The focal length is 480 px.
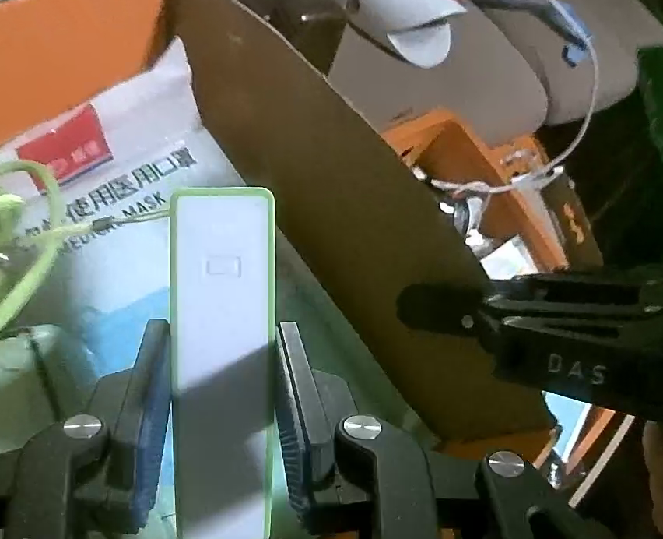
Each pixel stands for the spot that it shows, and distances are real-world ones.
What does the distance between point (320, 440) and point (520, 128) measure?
0.850m

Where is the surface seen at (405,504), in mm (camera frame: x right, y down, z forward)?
(13, 35, 66)

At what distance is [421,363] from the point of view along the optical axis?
0.732 ft

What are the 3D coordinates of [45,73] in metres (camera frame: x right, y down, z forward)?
(-0.149, -0.104, 0.207)

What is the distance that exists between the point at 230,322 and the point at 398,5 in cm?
63.5

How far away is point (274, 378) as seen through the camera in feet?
0.364

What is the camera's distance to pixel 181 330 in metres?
0.107

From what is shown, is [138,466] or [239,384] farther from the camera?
[239,384]

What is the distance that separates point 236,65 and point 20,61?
0.374ft

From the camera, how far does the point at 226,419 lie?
107mm

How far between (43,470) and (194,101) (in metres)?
0.220

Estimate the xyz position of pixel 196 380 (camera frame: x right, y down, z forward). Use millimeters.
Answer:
(-30, 26, 106)

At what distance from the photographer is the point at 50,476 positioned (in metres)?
0.060

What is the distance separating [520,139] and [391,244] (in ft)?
2.335

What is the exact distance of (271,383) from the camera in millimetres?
111

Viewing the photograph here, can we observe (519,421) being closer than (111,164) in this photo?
Yes

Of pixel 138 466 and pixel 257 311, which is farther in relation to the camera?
pixel 257 311

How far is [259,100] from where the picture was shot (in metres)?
0.228

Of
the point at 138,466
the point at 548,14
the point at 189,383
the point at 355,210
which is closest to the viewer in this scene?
the point at 138,466

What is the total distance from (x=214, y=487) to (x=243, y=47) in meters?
0.199

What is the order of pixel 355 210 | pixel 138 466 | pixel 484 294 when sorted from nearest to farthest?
pixel 138 466 → pixel 484 294 → pixel 355 210

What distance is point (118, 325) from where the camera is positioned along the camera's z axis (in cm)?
19.4

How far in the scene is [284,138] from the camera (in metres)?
0.229
